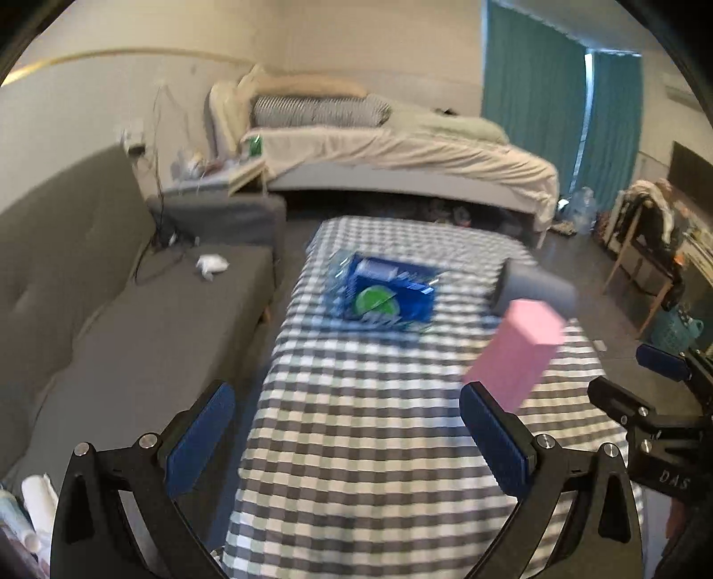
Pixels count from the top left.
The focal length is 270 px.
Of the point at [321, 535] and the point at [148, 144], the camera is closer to the point at [321, 535].
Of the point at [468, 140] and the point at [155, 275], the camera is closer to the point at [155, 275].
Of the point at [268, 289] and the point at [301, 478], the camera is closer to the point at [301, 478].
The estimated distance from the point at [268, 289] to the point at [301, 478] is 72 centimeters.
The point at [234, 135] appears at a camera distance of 130 centimeters.
